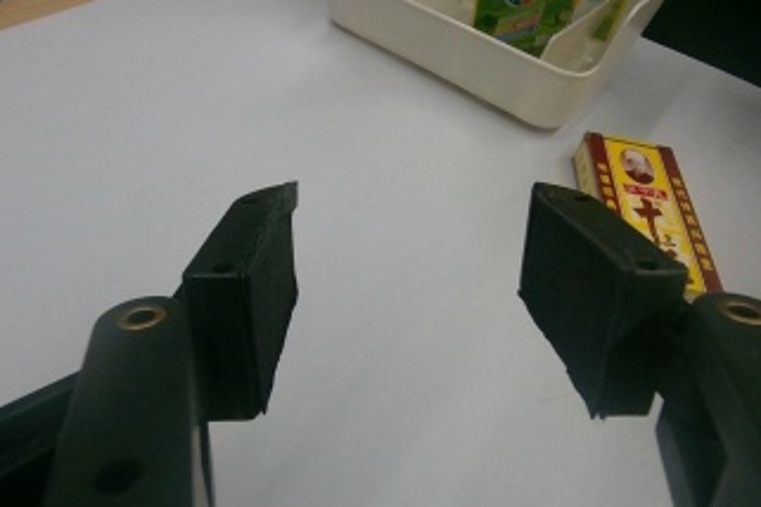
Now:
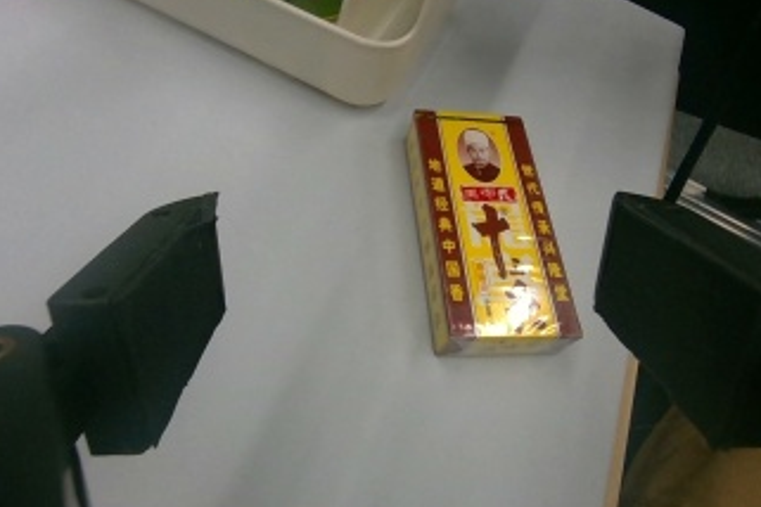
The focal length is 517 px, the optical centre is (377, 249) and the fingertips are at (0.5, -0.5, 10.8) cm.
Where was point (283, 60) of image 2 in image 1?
[487, 88]
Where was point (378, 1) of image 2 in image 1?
[567, 52]
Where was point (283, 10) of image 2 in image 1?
[499, 48]
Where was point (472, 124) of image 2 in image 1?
[632, 146]
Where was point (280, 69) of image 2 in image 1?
[482, 98]
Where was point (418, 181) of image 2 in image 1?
[587, 179]
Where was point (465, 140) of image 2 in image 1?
[626, 155]
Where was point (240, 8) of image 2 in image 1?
[465, 48]
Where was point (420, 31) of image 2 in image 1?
[598, 73]
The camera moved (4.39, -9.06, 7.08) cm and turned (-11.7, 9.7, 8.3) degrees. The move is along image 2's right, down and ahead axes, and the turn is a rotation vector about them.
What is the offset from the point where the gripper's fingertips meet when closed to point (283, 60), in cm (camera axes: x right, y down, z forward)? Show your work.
Same point in image 1: (487, 88)
Lens distortion: small
Corrected for the turn = (487, 88) rotated by (11.7, -9.7, -8.3) degrees = (370, -42)
Shift in y = -42 - 60 = -102 px
Pixels from centre = -42 - 249 = -291 px
Depth = (focal length * move down - pixels from centre * move ahead) / shift = (517 * (-9.06) - (-291) * 7.08) / (-102) = (-4684.02 - (-2060.28)) / (-102) = -2623.74 / (-102) = 25.7 cm
Right of the camera = (x - centre x) * depth / focal length = (283 - 377) * 25.7 / 517 = -4.7 cm
Down from the camera = (y - centre y) * depth / focal length = (60 - 249) * 25.7 / 517 = -9.4 cm
From the fingertips = (right, down, depth) - fingertips = (-4.7, -9.4, 25.7) - (0.5, -0.5, 10.8) = (-5.2, -8.9, 14.9) cm
Between the fingers? no
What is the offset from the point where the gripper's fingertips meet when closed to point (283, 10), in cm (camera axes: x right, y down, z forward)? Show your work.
Same point in image 1: (499, 48)
Lens distortion: small
Corrected for the turn = (499, 48) rotated by (11.7, -9.7, -8.3) degrees = (377, -91)
Shift in y = -91 - 10 = -101 px
Pixels from centre = -91 - 249 = -340 px
Depth = (focal length * move down - pixels from centre * move ahead) / shift = (517 * (-9.06) - (-340) * 7.08) / (-101) = (-4684.02 - (-2407.2)) / (-101) = -2276.82 / (-101) = 22.5 cm
Right of the camera = (x - centre x) * depth / focal length = (283 - 377) * 22.5 / 517 = -4.1 cm
Down from the camera = (y - centre y) * depth / focal length = (10 - 249) * 22.5 / 517 = -10.4 cm
From the fingertips = (right, down, depth) - fingertips = (-4.1, -10.4, 22.5) - (0.5, -0.5, 10.8) = (-4.6, -9.9, 11.7) cm
Between the fingers? no
